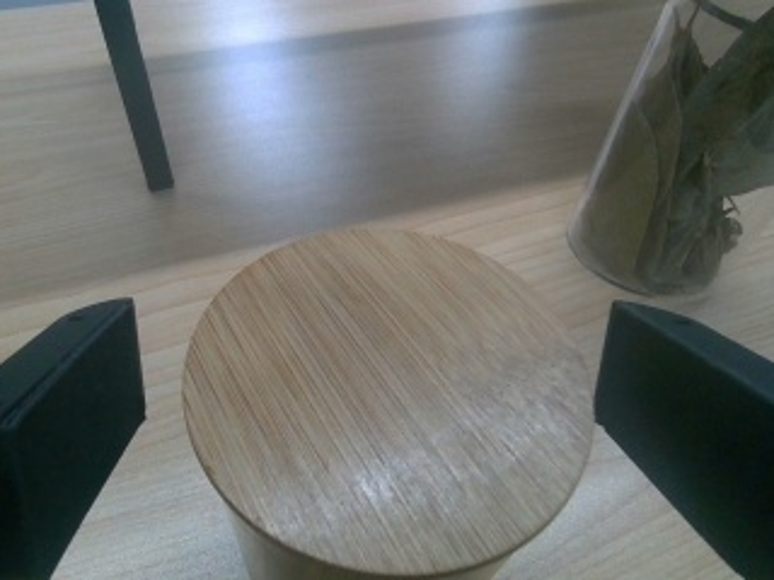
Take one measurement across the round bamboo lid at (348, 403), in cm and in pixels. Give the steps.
Actual size ≈ 6.6 cm
Edges: (182, 403), (591, 403)
Size in the image = 591 − 182 = 409 px
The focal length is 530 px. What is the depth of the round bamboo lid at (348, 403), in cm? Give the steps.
Depth = focal length × actual size / size in the image = 530 × 6.6 / 409 = 8.6 cm
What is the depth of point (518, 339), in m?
0.093
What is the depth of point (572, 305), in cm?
21.2
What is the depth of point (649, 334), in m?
0.083
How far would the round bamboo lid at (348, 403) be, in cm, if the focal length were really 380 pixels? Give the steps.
Depth = focal length × actual size / size in the image = 380 × 6.6 / 409 = 6.1 cm
